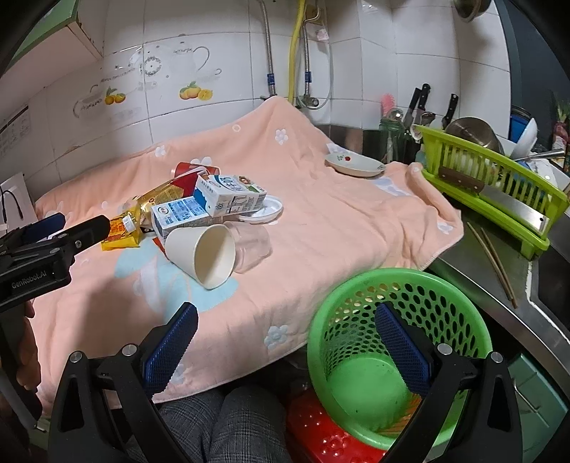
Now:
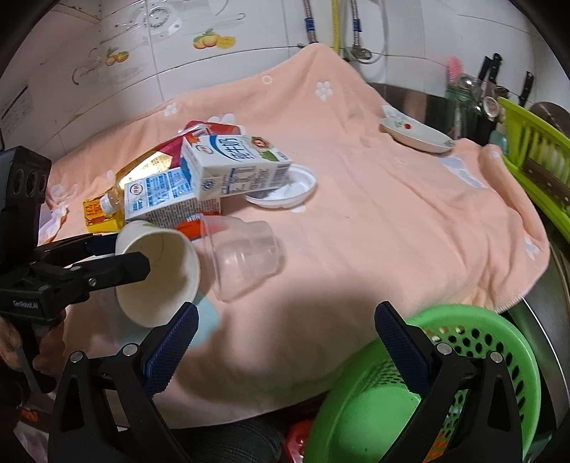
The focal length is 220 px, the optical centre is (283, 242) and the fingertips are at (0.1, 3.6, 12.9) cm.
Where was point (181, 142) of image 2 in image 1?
[195, 178]
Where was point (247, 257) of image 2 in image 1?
[247, 250]
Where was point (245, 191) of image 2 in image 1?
[239, 211]
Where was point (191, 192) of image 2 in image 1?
[206, 212]
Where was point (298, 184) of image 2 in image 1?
[270, 208]
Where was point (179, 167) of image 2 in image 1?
[192, 196]
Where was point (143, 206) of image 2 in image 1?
[173, 221]
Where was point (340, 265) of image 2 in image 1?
[305, 248]
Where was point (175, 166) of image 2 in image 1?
[188, 196]
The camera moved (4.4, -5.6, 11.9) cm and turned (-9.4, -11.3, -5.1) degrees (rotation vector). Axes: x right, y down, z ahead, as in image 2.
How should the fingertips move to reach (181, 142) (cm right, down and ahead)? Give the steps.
Same point in image 1: (195, 178)
Lens distortion: too large to triangulate
Estimated depth: about 23.1 cm
Right of the camera: about -12.7 cm
Down from the camera: about -12.4 cm
From the fingertips = (right, down, depth) - fingertips = (-12.7, -12.4, 23.1) - (0.1, 3.6, 12.9) = (-12.8, -16.0, 10.2) cm
Between the fingers? no
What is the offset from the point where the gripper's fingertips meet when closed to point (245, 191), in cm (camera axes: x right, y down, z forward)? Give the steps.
Same point in image 1: (239, 211)
Lens distortion: small
Corrected for the turn = (239, 211) rotated by (9.4, 11.3, 5.1) degrees = (287, 172)
Parallax in x = 287 - 245 = 42 px
Pixels from centre = 287 - 283 = 4 px
Depth = (focal length * move right - pixels from centre * move ahead) / parallax = (220 * 4.4 - 4 * 11.9) / 42 = (968 - 47.6) / 42 = 920.4 / 42 = 21.9 cm
Right of the camera: about -4.0 cm
Down from the camera: about -5.3 cm
From the fingertips = (right, down, depth) - fingertips = (-4.0, -5.3, 21.9) - (0.1, 3.6, 12.9) = (-4.1, -8.9, 9.0) cm
Between the fingers? no
